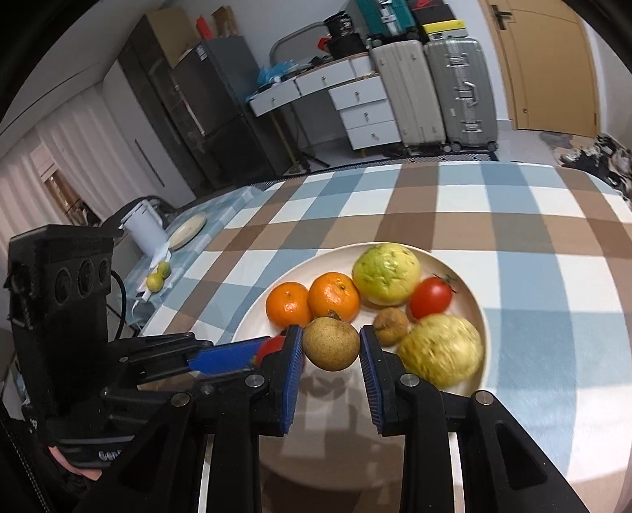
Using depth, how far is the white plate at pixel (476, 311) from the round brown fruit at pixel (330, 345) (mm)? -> 102 mm
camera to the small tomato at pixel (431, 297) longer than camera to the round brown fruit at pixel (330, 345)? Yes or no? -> yes
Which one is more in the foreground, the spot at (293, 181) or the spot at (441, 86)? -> the spot at (293, 181)
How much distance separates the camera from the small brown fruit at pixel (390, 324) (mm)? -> 160 mm
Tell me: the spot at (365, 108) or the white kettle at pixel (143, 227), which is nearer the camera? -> the white kettle at pixel (143, 227)
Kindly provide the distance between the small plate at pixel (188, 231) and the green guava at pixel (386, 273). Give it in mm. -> 846 mm
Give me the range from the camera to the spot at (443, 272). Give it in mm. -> 175 mm
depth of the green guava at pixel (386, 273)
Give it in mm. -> 175 mm
